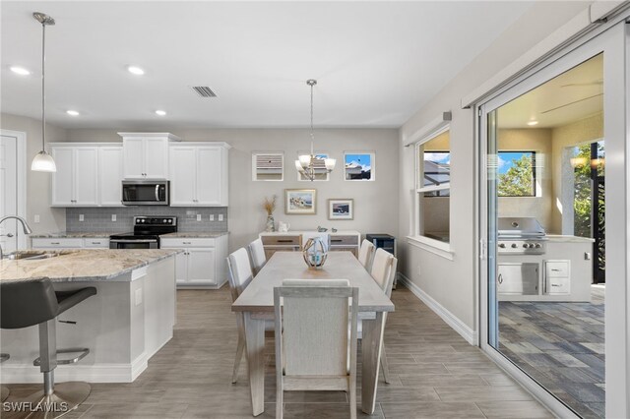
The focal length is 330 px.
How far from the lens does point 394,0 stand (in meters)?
2.16

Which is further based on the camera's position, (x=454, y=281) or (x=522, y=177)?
(x=454, y=281)

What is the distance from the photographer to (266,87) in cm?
376

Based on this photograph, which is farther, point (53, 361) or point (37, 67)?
point (37, 67)

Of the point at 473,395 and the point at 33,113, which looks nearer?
the point at 473,395

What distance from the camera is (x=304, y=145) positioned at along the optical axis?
5.76m

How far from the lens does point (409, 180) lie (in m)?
5.15

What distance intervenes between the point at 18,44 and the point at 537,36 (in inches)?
157

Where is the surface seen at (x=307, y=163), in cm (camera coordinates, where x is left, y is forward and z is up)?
(8, 361, 50)

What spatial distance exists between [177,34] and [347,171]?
367 cm

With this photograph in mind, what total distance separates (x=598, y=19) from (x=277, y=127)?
4598 mm

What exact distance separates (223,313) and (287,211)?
7.24 ft

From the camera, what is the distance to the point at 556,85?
2.12 m

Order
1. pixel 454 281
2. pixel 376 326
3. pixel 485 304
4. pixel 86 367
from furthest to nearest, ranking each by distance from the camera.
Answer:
pixel 454 281
pixel 485 304
pixel 86 367
pixel 376 326

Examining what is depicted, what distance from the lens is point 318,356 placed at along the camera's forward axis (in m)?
1.76

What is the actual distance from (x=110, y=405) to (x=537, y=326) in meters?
3.02

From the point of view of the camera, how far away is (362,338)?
213 cm

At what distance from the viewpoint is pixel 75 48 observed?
9.23 ft

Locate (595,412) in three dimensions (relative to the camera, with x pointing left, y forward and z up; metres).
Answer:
(-1.62, 1.92, -1.18)

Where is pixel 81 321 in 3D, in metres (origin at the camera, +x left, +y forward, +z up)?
(1.74, 2.46, -0.83)

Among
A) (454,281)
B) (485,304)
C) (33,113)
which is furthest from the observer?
(33,113)

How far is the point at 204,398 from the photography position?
226 cm

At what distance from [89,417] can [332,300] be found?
5.69 feet
